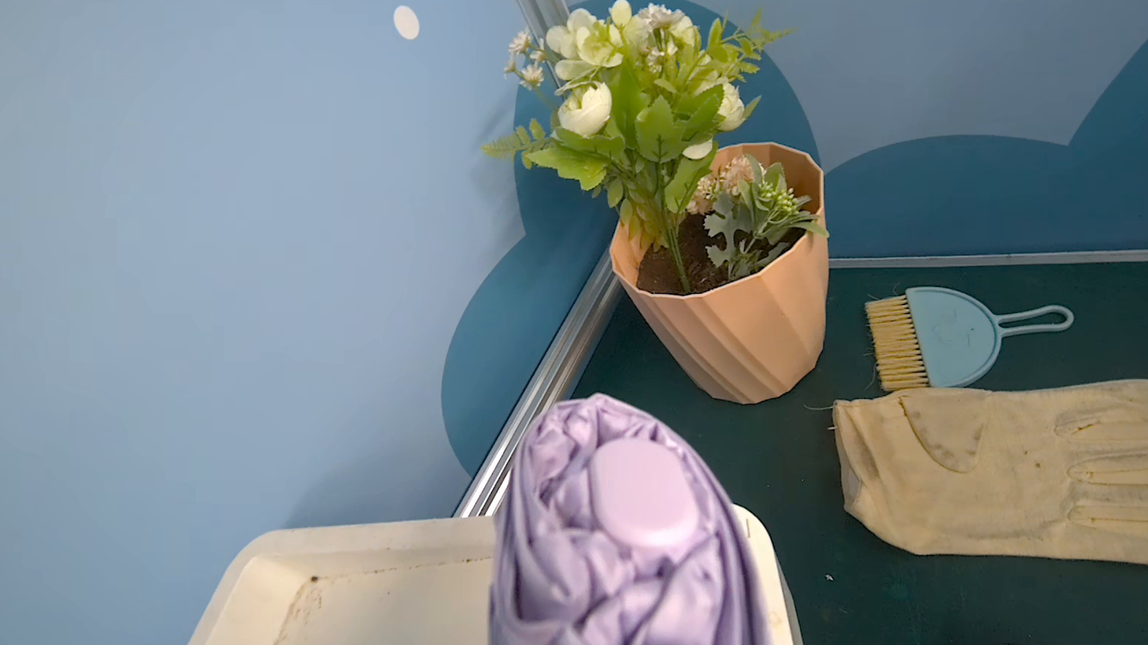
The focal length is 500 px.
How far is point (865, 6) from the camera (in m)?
0.438
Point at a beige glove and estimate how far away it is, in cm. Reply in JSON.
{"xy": [1058, 473], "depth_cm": 37.9}
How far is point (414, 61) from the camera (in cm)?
44.8
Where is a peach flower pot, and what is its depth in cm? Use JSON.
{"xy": [740, 333], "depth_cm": 43.0}
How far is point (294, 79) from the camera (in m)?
0.376
